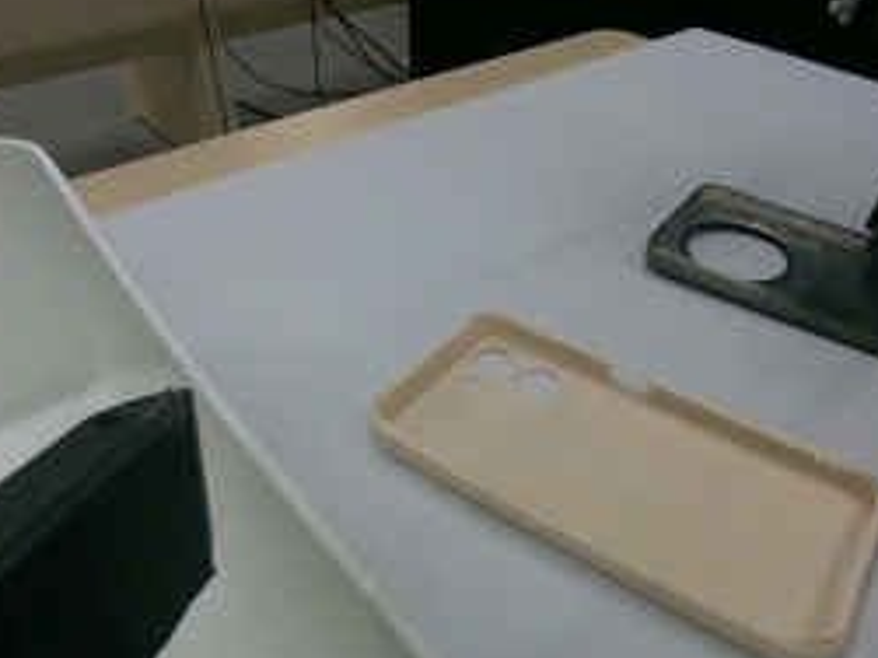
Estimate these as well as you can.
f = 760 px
**Question:** How far apart, point to point, are the white bin at x=15, y=400 and the beige phone case at x=638, y=477?
**Answer:** 227 millimeters

**Question:** how long the beige phone case in real life
**Answer:** 170 millimeters

**Question:** Can you tell how far the beige phone case is from the camera?
**Answer:** 264 millimeters

**Question:** Depth estimate for the white bin, please.
**Answer:** 277 millimeters

